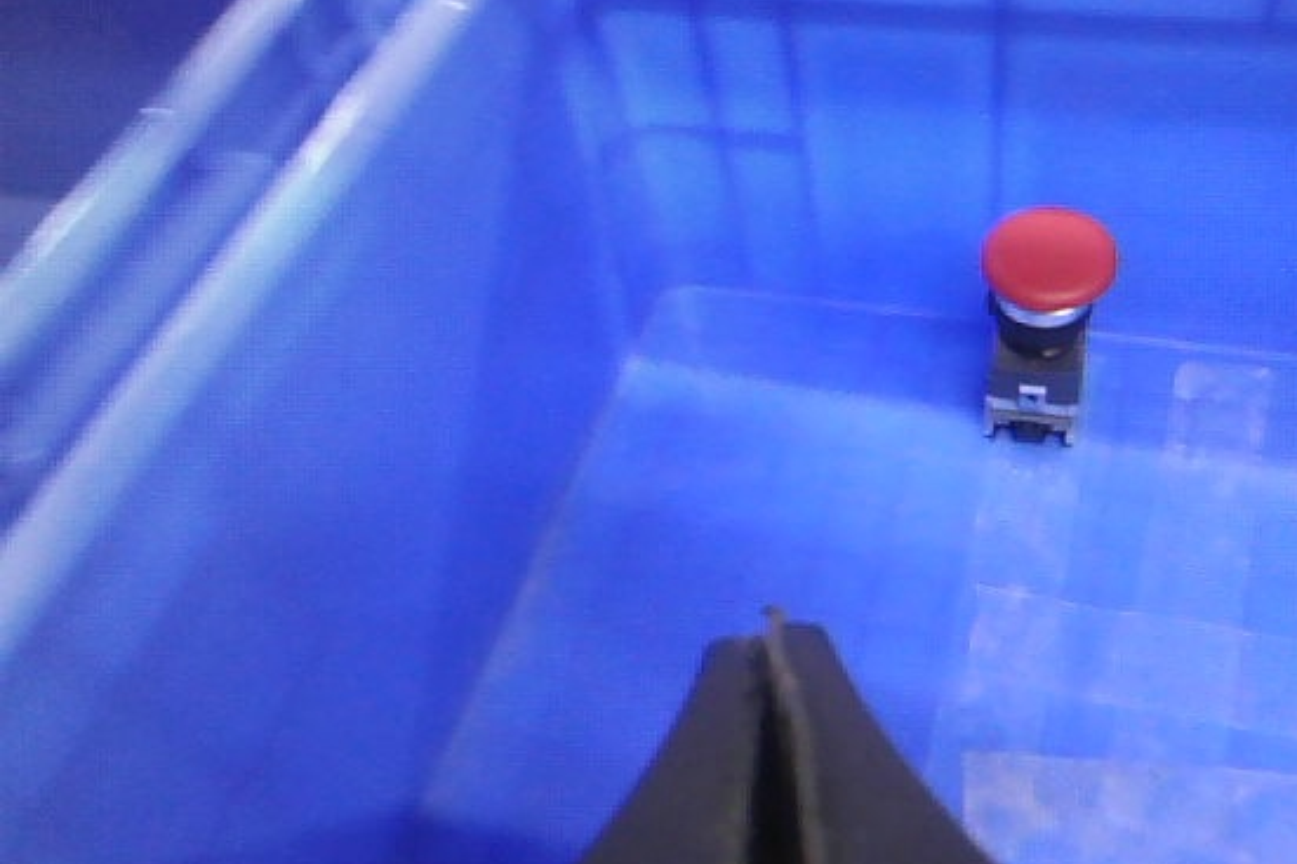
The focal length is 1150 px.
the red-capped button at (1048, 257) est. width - 1.4 inches
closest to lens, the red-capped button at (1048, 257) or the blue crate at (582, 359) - the red-capped button
